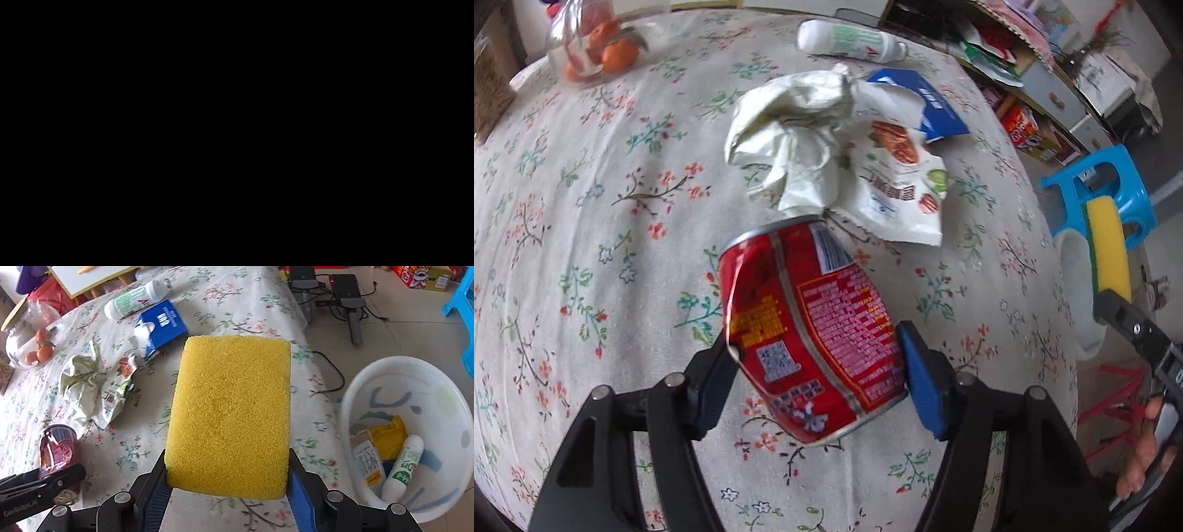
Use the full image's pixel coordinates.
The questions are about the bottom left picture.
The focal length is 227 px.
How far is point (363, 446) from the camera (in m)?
0.277
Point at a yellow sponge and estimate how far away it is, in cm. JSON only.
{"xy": [231, 414], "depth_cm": 10.5}
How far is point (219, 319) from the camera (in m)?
0.277
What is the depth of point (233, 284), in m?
0.309
